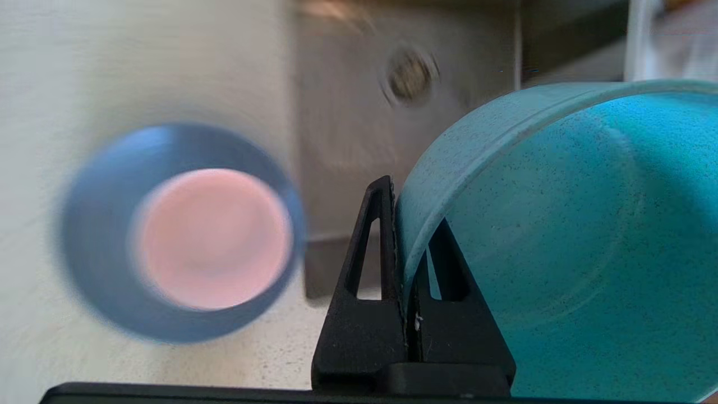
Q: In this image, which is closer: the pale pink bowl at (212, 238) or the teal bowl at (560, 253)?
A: the teal bowl
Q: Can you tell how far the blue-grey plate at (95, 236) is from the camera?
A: 0.311 m
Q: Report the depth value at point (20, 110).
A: 0.290 m
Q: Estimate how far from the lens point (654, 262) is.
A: 0.158 m
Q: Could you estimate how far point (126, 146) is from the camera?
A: 0.317 m
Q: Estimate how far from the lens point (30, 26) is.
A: 0.287 m
